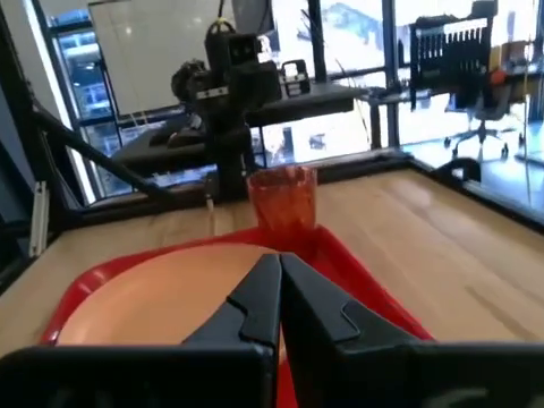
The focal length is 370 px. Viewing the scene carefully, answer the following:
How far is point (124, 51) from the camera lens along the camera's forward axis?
10.420 ft

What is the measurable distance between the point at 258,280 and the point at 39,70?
385.4 centimetres

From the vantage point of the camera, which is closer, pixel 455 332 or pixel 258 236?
pixel 455 332

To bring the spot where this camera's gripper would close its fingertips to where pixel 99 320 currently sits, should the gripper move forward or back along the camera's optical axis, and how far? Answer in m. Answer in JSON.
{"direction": "forward", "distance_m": 0.274}

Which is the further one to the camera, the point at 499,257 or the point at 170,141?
the point at 170,141

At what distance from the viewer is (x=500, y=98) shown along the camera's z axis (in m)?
3.117

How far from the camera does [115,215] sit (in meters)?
0.743

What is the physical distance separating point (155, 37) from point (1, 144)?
1.536 meters

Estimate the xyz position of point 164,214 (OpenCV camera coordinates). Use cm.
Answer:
(-22.2, 2.2, 74.2)

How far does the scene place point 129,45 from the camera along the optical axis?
10.368ft

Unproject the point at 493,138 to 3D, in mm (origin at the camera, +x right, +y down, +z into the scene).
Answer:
(2098, -620, 3630)

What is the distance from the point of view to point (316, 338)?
0.069 meters

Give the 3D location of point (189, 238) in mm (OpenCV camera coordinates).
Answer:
(-139, 58, 607)

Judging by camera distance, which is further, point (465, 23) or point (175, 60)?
point (175, 60)

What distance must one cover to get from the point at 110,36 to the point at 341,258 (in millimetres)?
3435

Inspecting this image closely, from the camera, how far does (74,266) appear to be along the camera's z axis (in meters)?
0.564

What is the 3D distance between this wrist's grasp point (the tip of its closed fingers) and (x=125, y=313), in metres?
0.362

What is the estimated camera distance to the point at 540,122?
3.614m

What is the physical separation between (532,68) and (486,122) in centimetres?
91.1

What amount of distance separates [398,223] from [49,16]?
3.810 meters

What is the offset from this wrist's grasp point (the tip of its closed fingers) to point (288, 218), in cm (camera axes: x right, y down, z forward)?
(1.6, -0.2, 34.2)

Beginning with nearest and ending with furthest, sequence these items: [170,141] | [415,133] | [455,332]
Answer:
[455,332], [170,141], [415,133]

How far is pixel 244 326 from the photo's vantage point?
0.204 feet

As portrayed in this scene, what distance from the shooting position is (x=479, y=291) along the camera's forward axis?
0.390 metres

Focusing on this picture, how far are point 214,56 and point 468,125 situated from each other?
3.619 metres

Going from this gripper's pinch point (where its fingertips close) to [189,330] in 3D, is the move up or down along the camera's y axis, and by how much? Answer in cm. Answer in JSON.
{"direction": "down", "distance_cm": 11.3}

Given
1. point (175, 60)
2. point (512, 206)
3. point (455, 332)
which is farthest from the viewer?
point (175, 60)
